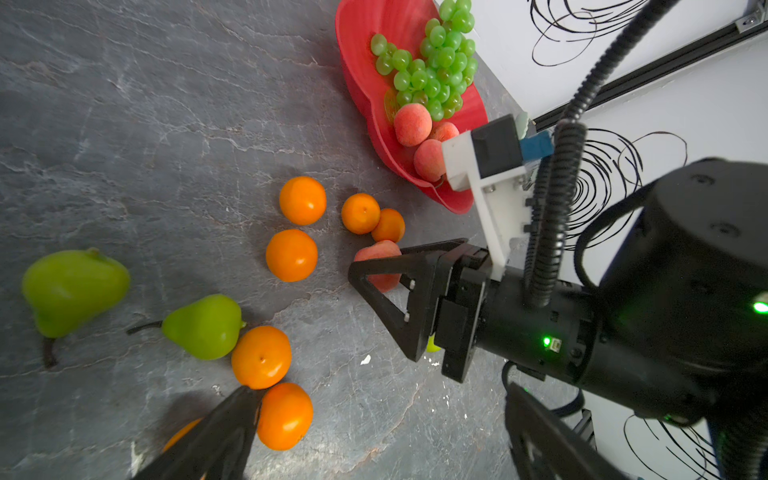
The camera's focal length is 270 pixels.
The approach depth from the fingertips to the red scalloped fruit bowl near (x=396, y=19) is about 32 centimetres.
The end effector points straight at the red scalloped fruit bowl after shifting 2 centimetres right and 16 centimetres up.
The small green fruit near (x=204, y=327) lies ahead of the gripper tips, along the gripper axis, by 4 centimetres.
The peach near (x=412, y=119) is located 25 centimetres from the end effector's fingertips.
